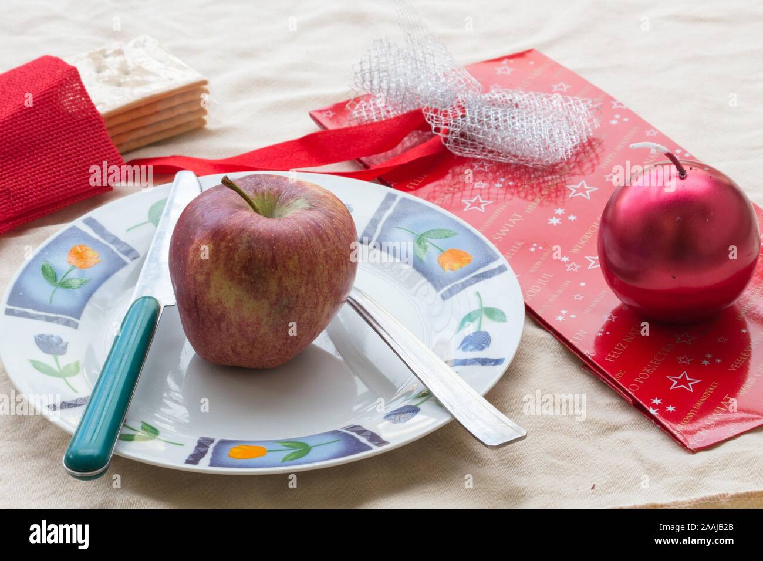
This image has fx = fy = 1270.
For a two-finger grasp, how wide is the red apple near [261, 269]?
around 7.8 cm

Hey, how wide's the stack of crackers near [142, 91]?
around 7.8 cm

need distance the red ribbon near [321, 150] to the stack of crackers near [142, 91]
around 9.6 cm

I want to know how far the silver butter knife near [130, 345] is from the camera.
around 46.4 cm

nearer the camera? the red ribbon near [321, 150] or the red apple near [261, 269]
the red apple

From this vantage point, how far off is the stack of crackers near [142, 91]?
around 65.1 cm

